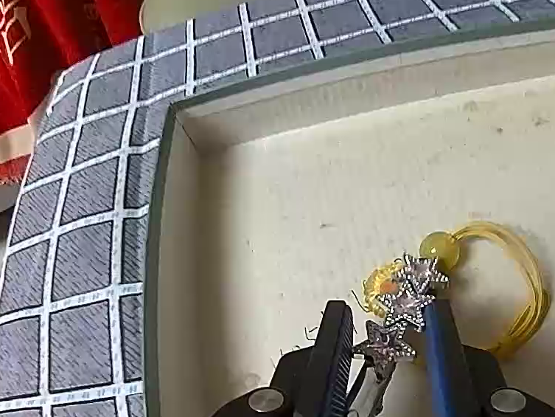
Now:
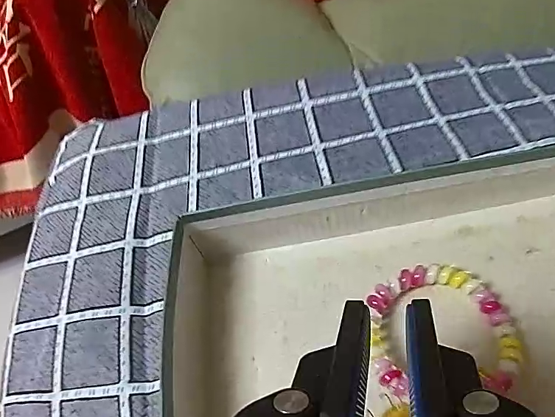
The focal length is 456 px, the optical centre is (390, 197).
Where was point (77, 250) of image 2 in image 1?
[72, 166]
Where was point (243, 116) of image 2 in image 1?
[239, 27]
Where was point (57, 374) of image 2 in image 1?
[48, 286]
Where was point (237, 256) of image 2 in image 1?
[233, 146]
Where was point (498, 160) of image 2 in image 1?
[499, 30]
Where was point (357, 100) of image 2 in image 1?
[355, 2]
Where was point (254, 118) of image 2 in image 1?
[251, 27]
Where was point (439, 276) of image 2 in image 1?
[447, 147]
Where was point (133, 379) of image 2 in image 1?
[123, 281]
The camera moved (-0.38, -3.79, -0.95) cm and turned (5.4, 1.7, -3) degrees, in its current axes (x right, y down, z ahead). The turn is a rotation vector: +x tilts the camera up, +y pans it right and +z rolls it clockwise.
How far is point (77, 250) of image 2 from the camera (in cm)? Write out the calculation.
In image 1: (72, 166)
Lens distortion: too large to triangulate
Depth by eye ≈ 21.7 cm
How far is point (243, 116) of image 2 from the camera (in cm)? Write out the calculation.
In image 1: (239, 27)
Lens distortion: too large to triangulate
Depth by eye ≈ 29.4 cm
